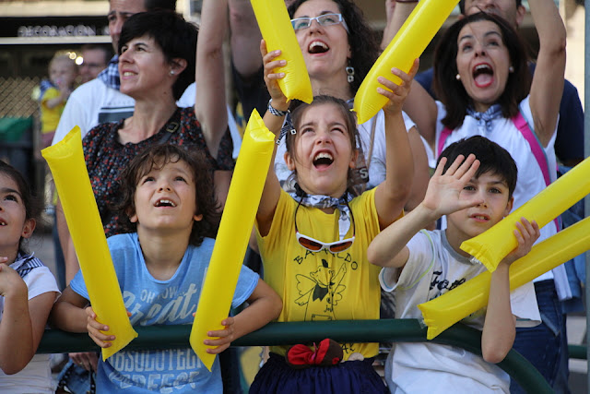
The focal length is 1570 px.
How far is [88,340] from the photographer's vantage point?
419cm

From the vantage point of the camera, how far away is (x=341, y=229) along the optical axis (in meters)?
4.77

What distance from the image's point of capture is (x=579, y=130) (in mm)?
6250

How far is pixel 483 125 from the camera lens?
19.4 ft

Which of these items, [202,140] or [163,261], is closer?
[163,261]

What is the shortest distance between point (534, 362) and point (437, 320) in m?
1.07

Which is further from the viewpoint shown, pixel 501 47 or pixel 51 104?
pixel 51 104

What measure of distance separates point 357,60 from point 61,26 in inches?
592

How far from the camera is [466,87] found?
609 centimetres

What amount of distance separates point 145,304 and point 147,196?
0.33 m

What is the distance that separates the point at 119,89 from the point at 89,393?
6.41ft

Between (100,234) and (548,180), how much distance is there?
8.01ft

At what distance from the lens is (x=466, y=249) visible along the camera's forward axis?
405 cm

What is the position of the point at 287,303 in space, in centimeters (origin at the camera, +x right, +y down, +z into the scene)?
(-2, 32, 469)

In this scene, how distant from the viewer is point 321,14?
5.76 metres

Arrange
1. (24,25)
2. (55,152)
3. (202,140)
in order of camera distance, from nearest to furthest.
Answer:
(55,152)
(202,140)
(24,25)

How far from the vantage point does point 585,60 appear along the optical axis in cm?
500

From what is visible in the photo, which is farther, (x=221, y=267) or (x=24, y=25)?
(x=24, y=25)

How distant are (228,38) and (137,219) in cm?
323

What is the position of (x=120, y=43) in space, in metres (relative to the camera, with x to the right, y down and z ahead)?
(-0.68, -0.60, 6.15)

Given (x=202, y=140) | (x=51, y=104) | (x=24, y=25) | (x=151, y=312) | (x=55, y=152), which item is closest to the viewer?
(x=55, y=152)

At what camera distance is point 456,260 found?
4.71 m

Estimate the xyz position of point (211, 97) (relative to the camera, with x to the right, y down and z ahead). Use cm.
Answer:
(-31, -37, 581)
